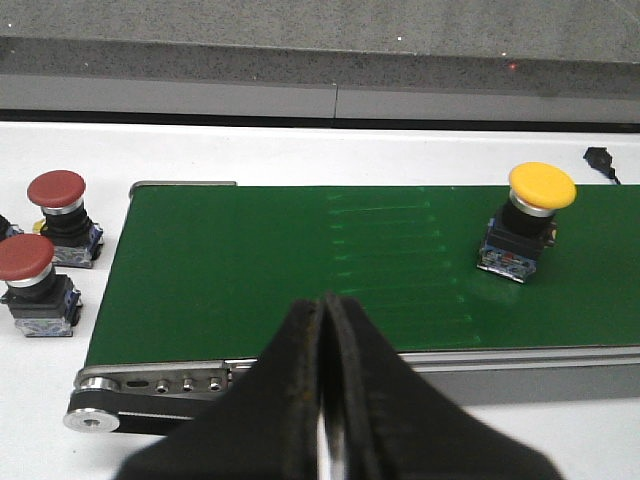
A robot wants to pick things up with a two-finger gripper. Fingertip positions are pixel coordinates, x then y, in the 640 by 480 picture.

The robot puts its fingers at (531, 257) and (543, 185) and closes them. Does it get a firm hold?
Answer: Yes

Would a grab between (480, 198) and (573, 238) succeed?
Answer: Yes

